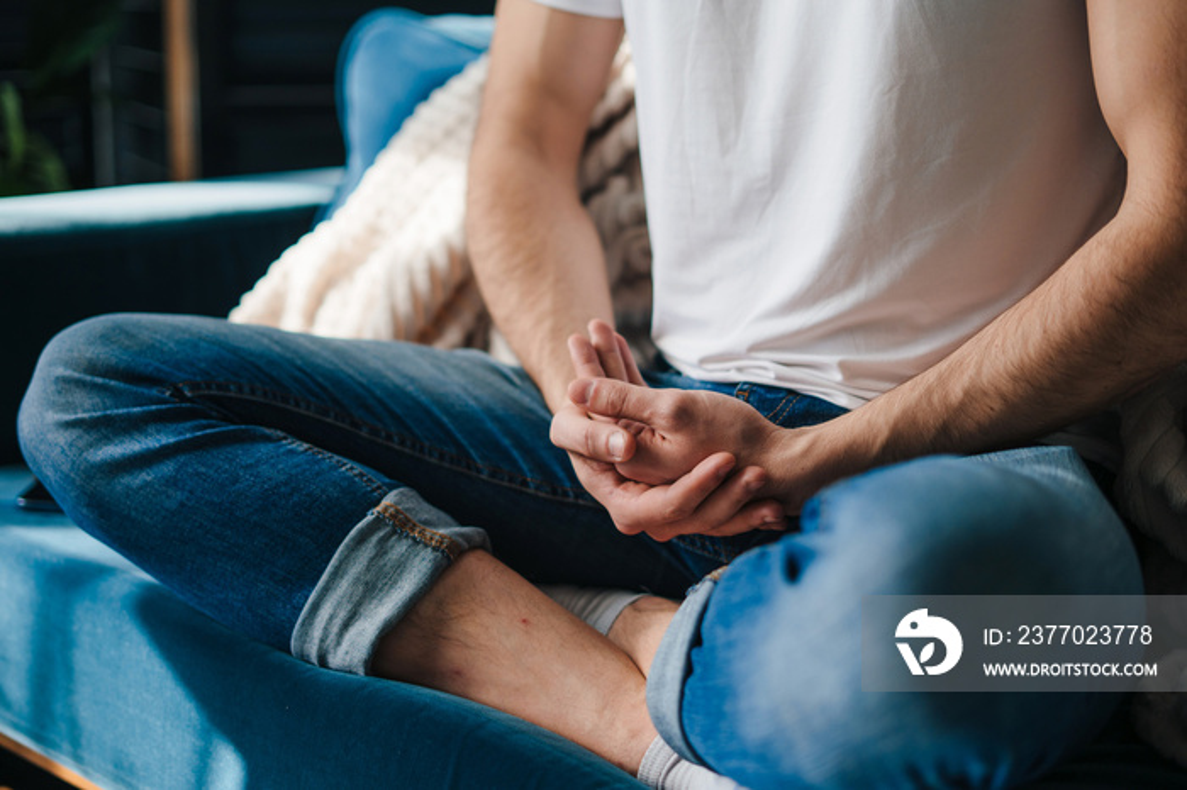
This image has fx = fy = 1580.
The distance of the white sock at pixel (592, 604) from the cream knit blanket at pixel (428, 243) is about 16.2 in.
